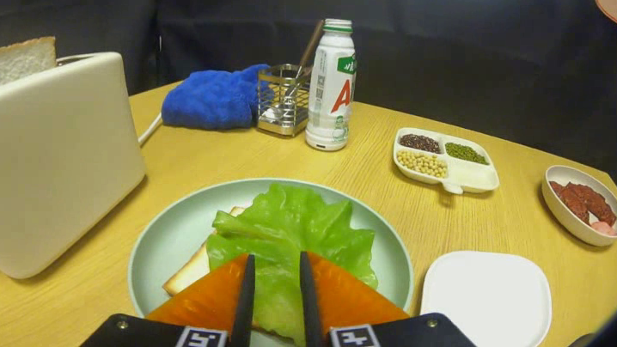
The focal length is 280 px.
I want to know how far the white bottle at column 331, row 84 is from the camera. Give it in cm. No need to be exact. It's roughly 36 cm from the lens.
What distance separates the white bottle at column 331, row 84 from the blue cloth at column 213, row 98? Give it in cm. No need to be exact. They're about 21 cm apart.
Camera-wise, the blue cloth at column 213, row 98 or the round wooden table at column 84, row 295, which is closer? The closer one is the round wooden table.
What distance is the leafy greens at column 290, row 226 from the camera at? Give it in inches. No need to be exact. 8 in or so.
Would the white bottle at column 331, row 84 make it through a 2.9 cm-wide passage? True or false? False
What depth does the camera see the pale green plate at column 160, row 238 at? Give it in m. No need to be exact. Maybe 0.20 m.
